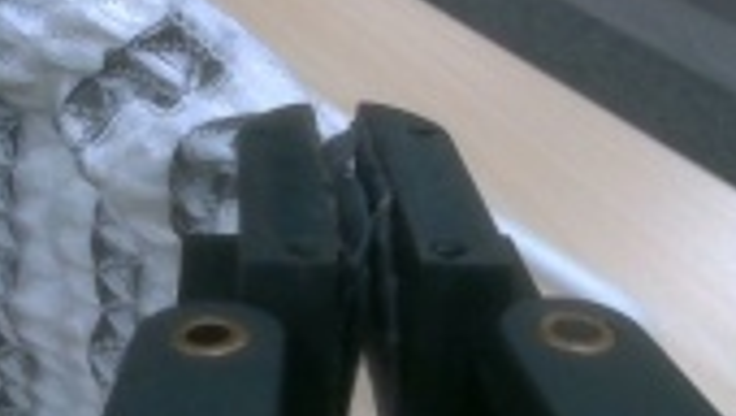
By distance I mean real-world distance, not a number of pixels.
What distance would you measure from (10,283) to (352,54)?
0.442 m

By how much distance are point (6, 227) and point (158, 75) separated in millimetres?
40

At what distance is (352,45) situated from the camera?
0.586 m

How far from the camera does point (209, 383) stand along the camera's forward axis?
6.5cm

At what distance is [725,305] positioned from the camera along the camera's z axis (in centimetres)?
47.9

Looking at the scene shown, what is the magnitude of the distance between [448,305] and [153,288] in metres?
0.067

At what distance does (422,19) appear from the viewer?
617 millimetres

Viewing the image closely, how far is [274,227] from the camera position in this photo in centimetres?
8.2

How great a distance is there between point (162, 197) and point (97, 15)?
33 mm

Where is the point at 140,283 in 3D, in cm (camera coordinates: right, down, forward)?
(-3.3, 1.1, 13.5)

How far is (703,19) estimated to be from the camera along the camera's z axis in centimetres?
180.8

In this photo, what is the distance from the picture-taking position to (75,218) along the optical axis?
140 millimetres

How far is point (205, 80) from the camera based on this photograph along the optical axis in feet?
0.429

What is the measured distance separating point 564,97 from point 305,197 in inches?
20.10

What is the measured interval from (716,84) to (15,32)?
1668mm

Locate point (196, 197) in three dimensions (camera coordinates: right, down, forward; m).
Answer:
(-0.022, -0.001, 0.121)

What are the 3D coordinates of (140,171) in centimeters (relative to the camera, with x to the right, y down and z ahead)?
(-3.1, -0.5, 12.7)

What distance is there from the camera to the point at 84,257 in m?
0.140
